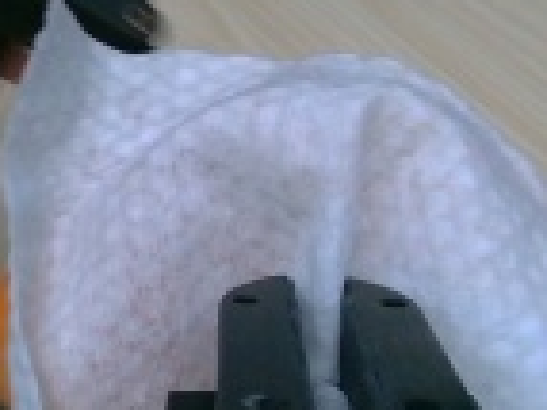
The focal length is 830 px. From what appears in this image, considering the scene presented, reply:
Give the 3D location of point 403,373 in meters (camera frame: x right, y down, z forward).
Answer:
(0.013, 0.017, 0.082)

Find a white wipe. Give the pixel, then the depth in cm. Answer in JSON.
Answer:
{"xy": [338, 208], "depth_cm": 11.9}

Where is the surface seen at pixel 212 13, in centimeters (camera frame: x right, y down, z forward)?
(-2.6, -8.0, 35.7)

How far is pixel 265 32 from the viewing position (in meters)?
0.350

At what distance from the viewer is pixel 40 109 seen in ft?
0.466

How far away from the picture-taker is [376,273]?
0.123m

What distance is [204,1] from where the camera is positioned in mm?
363

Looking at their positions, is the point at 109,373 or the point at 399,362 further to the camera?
the point at 109,373

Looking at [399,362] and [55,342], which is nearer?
[399,362]

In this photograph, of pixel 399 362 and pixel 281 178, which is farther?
pixel 281 178

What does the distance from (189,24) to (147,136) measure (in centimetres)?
21.6

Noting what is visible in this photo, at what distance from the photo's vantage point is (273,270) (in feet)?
0.391

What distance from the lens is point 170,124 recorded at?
14.0cm

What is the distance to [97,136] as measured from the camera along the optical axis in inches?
5.71

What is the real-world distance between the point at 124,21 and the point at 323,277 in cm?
7.7

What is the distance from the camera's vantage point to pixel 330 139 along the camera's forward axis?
0.124 meters

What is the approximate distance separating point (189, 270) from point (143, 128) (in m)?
0.034

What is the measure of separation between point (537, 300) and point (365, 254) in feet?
0.082
